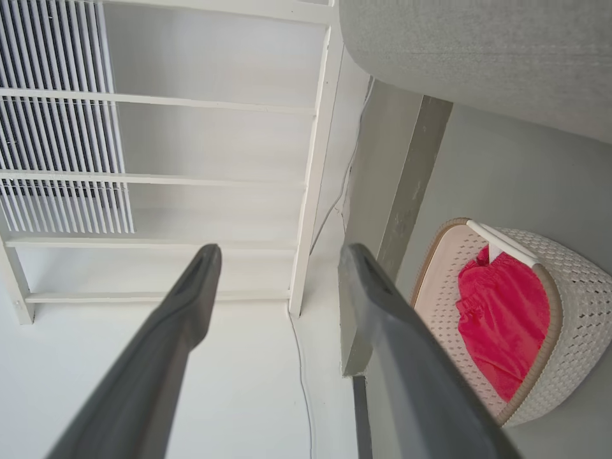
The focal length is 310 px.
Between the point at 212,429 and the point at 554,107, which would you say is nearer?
the point at 554,107

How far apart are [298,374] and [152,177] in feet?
2.492

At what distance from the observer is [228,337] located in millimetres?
1000

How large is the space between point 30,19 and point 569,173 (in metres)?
1.031

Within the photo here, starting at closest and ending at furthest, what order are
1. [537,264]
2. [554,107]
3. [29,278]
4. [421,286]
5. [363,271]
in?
[363,271] < [554,107] < [537,264] < [421,286] < [29,278]

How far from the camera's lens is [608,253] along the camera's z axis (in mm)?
401

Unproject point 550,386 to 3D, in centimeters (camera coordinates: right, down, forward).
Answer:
(27.0, 17.3, 36.1)

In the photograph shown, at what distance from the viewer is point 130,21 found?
0.754 m

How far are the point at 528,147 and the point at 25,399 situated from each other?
4.426 feet

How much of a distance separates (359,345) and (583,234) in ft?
2.277

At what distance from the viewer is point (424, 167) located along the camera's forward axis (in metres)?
0.747

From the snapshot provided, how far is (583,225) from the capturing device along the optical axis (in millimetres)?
432

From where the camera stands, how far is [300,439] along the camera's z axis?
97.8 centimetres

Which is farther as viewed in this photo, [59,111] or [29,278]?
[29,278]

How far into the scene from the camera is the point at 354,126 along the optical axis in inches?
40.34

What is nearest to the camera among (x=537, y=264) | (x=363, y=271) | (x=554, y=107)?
(x=363, y=271)

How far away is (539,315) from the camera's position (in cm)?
40.3

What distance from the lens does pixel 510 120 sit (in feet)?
1.797

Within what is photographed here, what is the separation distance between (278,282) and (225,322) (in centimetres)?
22.5

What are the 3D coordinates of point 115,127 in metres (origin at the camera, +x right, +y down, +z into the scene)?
(-0.463, -0.251, 0.713)

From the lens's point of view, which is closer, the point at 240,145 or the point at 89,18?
the point at 89,18

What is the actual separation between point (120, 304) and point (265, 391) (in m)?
0.546

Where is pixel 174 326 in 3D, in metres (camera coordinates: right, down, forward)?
(-0.033, 0.025, 0.077)
